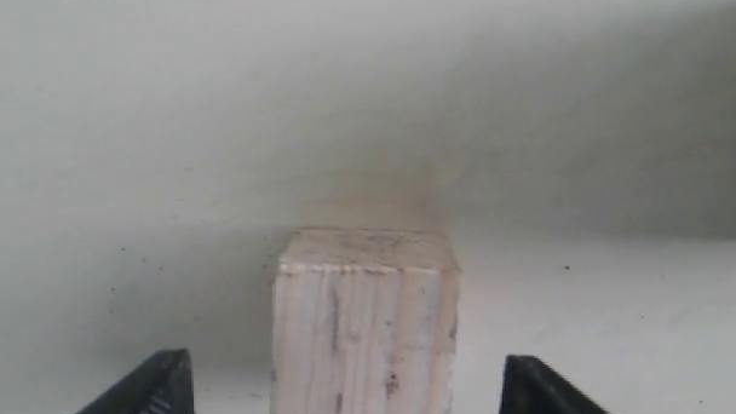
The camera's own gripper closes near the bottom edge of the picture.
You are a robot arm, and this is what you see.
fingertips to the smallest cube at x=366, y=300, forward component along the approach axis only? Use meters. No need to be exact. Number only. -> 0.04
